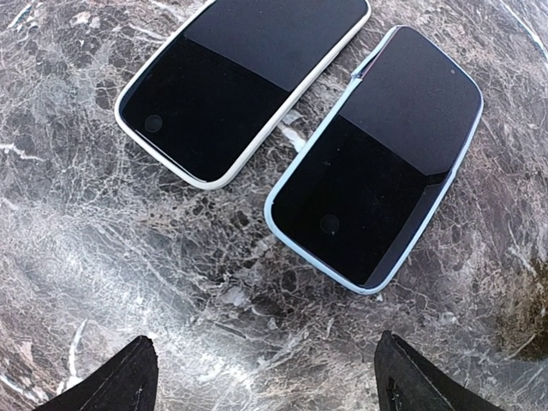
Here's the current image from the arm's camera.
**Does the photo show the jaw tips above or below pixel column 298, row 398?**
In the photo, the jaw tips are above pixel column 298, row 398.

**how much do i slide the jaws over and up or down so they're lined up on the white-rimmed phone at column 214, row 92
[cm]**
It needs 3 centimeters to the left and 8 centimeters up.

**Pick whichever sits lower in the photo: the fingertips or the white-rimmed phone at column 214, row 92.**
In the photo, the fingertips appear lower than the white-rimmed phone at column 214, row 92.

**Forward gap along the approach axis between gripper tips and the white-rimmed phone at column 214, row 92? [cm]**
About 8 centimeters, forward only.

